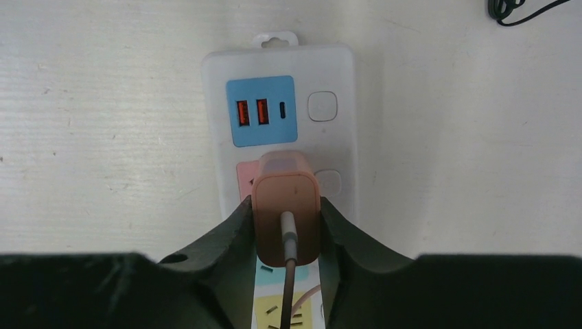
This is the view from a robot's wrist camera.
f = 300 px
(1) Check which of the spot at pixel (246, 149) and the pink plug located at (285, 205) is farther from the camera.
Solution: the spot at pixel (246, 149)
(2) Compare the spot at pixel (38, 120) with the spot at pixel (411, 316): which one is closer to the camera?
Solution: the spot at pixel (411, 316)
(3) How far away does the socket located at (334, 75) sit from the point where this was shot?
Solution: about 14.6 cm
